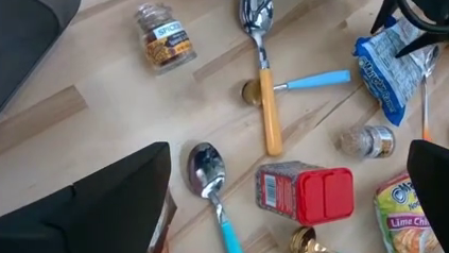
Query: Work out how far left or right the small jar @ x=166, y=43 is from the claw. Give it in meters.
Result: left 0.090
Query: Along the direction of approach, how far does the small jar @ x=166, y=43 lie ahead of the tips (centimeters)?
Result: 19.2
